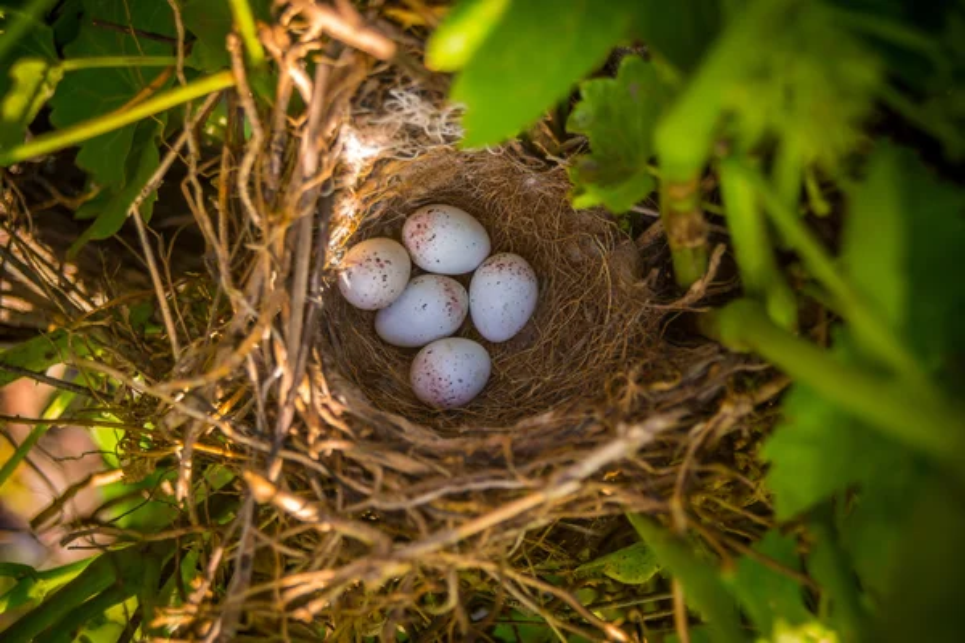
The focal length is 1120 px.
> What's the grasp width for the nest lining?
Around 6.5 cm across.
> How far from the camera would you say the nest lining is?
The camera is 22.4 cm from the nest lining.
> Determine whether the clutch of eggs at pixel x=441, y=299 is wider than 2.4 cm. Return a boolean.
True
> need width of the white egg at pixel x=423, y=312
Probably around 1.3 cm.
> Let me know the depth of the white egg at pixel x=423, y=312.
The depth is 23.1 cm.
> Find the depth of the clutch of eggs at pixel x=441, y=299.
It's 23.3 cm away.
